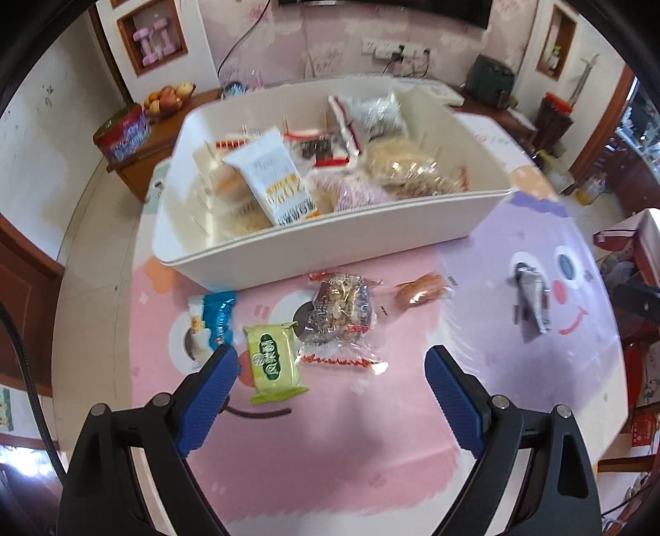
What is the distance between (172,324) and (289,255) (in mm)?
149

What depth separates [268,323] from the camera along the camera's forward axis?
0.220m

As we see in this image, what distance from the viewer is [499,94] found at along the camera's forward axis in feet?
2.753

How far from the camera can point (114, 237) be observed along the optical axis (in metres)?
1.108

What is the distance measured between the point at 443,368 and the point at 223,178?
247 mm

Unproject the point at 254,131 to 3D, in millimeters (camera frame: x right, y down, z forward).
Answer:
(-104, -209, 304)

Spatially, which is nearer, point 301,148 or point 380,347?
point 380,347

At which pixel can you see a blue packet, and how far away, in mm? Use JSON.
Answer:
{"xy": [215, 321], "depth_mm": 200}

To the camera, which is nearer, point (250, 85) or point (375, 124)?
point (375, 124)

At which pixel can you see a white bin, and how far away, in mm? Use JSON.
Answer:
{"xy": [330, 234], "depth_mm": 176}

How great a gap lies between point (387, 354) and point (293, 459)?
12.2cm

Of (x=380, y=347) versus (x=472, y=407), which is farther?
(x=380, y=347)

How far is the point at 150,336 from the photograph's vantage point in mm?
217

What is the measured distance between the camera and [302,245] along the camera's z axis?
0.588 ft

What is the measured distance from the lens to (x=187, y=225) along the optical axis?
21.4cm

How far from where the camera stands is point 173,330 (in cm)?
21.9

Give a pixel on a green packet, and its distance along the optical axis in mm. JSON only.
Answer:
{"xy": [274, 361], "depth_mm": 191}

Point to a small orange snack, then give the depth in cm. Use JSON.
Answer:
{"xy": [421, 289], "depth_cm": 21.3}

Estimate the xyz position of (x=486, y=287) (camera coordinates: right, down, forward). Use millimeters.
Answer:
(163, 8, 227)

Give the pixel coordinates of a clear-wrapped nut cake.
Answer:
(342,306)

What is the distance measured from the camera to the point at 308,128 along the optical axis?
0.322m

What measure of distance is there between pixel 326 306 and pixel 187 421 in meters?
0.143
